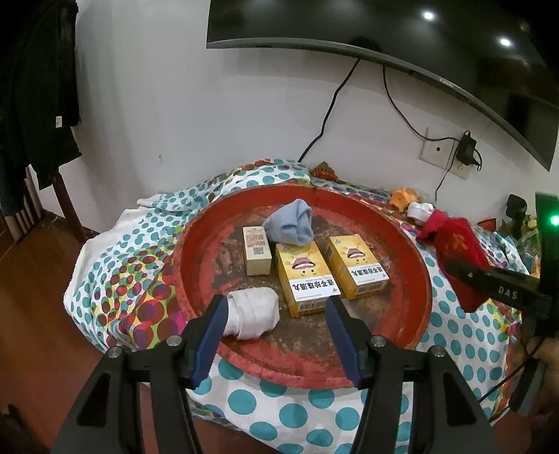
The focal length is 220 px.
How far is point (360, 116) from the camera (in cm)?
39.9
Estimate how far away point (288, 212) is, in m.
0.24
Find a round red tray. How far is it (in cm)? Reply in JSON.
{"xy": [412, 251], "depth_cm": 26.6}
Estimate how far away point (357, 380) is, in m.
0.06
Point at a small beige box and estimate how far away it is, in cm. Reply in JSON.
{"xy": [257, 250], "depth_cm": 25.0}
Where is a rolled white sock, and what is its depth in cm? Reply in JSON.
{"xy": [253, 312], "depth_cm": 18.3}
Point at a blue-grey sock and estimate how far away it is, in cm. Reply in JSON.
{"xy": [291, 223], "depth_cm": 23.1}
